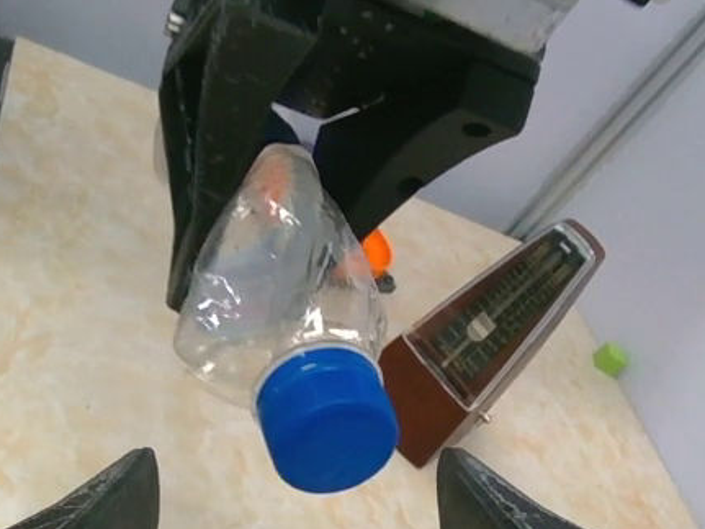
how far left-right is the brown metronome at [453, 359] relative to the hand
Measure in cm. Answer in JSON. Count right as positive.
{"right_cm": 10.5}

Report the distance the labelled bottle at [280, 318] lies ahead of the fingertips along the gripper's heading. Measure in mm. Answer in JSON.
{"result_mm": 43}

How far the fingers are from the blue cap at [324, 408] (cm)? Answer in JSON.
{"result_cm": 1.4}

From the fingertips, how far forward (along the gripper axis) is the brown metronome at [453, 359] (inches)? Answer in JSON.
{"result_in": 10.4}

